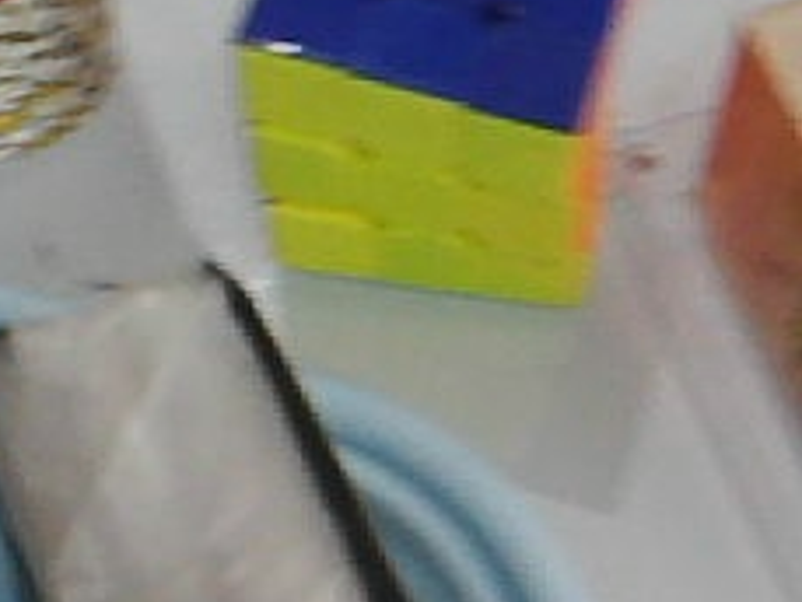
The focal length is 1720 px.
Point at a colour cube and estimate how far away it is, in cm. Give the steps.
Location: (429, 33)
Endpoints: (245, 22), (608, 79)
Apparent size = sqrt((608 - 245)**2 + (79 - 22)**2) = 367 px
Real size ~ 9.0 cm
Distance from the camera = focal length * real size / apparent size = 1720 * 9.0 / 367 = 42.2 cm
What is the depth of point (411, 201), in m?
0.46
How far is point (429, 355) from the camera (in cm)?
49.1
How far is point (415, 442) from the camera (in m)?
0.27
